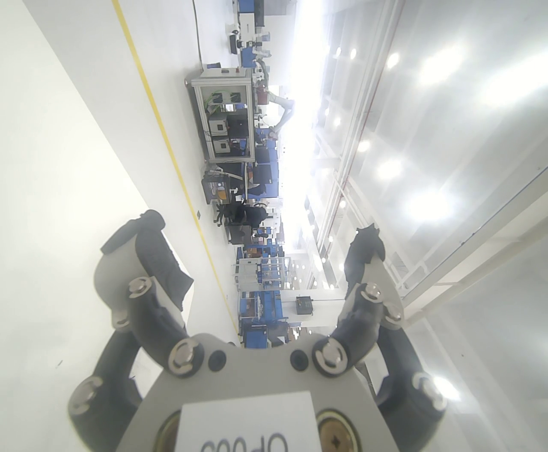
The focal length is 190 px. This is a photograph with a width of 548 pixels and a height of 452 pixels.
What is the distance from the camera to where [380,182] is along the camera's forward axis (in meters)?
5.665

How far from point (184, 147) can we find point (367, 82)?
230.43 inches

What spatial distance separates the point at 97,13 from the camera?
4.098 ft

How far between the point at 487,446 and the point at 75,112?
7.319 m

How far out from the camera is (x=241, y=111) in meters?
3.341

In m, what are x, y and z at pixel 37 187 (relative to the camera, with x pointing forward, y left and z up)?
(0.290, 0.342, 0.057)

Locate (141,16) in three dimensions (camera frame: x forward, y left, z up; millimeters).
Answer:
(1694, 1082, 1845)

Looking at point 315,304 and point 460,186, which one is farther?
point 315,304

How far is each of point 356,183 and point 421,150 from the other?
2268 mm

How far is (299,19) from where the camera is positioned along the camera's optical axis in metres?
5.604

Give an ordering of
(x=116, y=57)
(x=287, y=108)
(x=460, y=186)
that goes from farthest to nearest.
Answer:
(x=460, y=186)
(x=287, y=108)
(x=116, y=57)

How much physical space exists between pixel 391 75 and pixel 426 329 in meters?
6.644

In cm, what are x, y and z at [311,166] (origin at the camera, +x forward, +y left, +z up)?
(689.3, -174.6, 209.3)

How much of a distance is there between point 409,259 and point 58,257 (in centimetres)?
618.1

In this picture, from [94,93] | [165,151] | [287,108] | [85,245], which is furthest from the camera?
[287,108]

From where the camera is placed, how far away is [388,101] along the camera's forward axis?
5.231 m

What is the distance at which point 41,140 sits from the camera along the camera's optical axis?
297 millimetres

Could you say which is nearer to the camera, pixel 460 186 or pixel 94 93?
pixel 94 93

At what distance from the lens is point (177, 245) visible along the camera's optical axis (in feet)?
7.291

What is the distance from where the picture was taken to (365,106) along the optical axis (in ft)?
18.894

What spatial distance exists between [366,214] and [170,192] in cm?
604.5

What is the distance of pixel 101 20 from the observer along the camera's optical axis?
1272 mm

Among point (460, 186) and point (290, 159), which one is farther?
point (290, 159)
